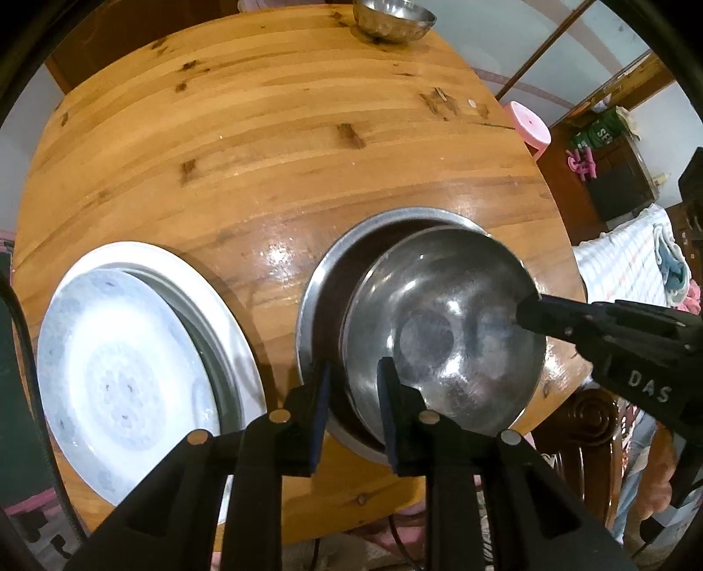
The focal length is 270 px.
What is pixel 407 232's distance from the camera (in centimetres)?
13.9

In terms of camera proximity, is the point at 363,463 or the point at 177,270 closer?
the point at 177,270

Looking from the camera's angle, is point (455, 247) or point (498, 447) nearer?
point (498, 447)

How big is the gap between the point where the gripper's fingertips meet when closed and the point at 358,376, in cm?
0.6

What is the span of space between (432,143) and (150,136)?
27.0 centimetres

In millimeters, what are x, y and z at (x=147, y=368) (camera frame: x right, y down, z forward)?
(-134, 46, 138)

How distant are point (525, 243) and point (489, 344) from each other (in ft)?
0.469

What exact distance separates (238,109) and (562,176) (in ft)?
6.276

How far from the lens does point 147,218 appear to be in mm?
163

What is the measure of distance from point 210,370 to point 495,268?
0.179 meters

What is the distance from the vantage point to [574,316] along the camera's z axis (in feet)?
0.328

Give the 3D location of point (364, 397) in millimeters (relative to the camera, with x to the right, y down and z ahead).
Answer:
(8, 49, 128)

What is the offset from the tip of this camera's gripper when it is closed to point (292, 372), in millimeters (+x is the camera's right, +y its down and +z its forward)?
(-37, 14, 41)

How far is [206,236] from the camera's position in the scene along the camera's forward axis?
17.1 centimetres

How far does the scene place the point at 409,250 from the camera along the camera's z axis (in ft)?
0.428

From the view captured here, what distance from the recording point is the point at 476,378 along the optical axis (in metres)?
0.146

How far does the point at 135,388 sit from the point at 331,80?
12.55 inches

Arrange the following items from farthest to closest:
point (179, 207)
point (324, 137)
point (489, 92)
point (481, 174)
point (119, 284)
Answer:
point (489, 92) → point (481, 174) → point (324, 137) → point (179, 207) → point (119, 284)

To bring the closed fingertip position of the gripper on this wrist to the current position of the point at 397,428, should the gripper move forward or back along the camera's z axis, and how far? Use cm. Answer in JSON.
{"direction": "back", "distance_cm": 5.4}

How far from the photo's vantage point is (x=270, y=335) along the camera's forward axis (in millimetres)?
172

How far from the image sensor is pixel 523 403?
12.5cm

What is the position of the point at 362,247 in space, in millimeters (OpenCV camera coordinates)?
(7, -26, 135)

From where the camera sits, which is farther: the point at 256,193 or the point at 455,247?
the point at 256,193

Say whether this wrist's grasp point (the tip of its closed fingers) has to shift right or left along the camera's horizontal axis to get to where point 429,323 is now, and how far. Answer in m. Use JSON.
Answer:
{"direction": "right", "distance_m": 0.047}

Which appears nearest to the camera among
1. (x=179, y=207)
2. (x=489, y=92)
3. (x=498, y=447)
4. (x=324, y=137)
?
(x=498, y=447)

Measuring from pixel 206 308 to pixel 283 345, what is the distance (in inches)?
2.20

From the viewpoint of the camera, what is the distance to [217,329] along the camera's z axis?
14.8 cm
